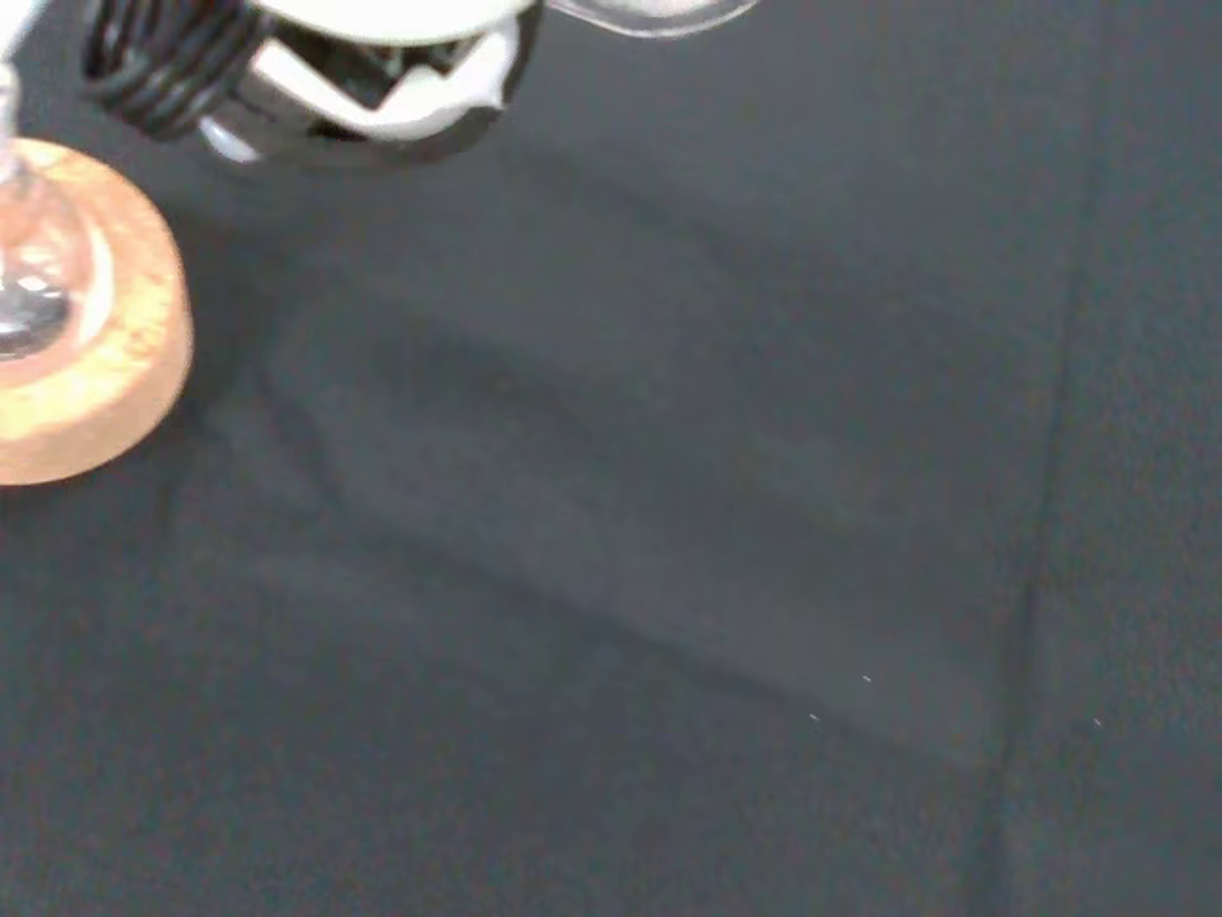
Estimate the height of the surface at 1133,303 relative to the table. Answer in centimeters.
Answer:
It's 0.0 centimeters up.
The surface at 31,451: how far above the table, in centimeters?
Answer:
Its height is 1.8 centimeters.
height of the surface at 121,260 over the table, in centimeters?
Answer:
It's 2.9 centimeters up.
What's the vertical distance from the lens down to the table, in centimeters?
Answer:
The camera is at 28.8 centimeters.
